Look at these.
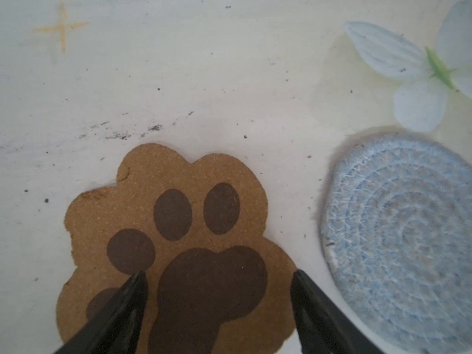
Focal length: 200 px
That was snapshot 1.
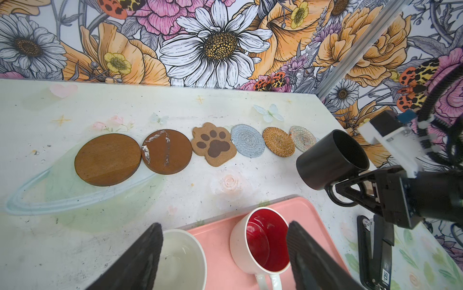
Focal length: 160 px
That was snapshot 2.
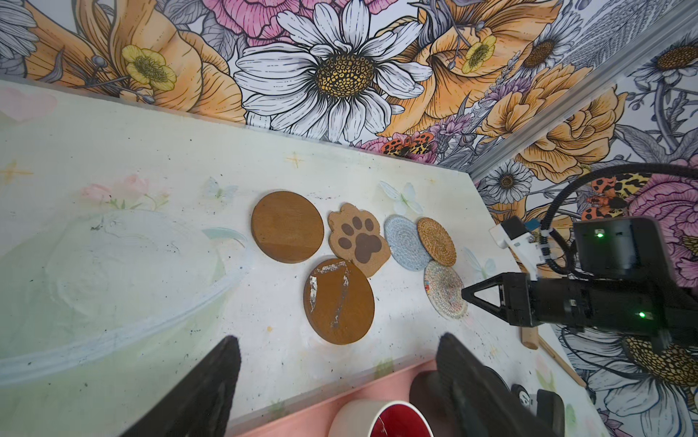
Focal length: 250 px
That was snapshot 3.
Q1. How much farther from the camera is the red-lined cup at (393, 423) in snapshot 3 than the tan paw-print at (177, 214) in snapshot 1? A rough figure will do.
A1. 17 centimeters

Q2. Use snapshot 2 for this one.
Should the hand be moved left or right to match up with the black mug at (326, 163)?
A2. Right

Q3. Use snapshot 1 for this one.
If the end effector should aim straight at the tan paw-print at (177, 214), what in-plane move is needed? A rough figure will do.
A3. Left by 2 centimeters, then up by 2 centimeters

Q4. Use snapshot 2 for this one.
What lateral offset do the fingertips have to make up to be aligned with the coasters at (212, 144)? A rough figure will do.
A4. Left by 3 centimeters

